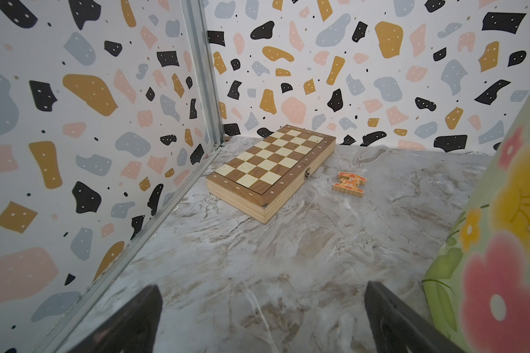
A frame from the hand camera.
**find the forward offset of the wooden chessboard at x=273, y=165 from the fingertips along the gripper's pointing direction
Tell me briefly.**
Around 26.1 centimetres to go.

**The wooden chessboard at x=273, y=165 sideways from the fingers: how far? Tell me briefly.**
1.8 centimetres to the right, approximately.

